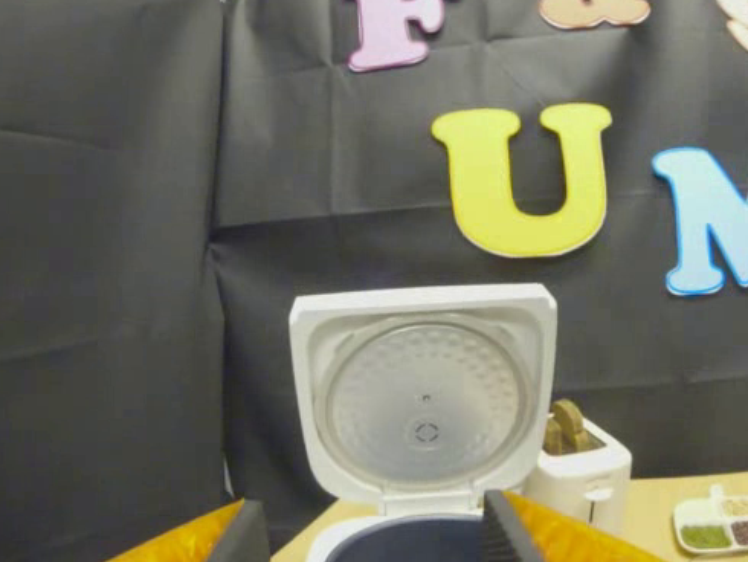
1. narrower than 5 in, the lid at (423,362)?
No
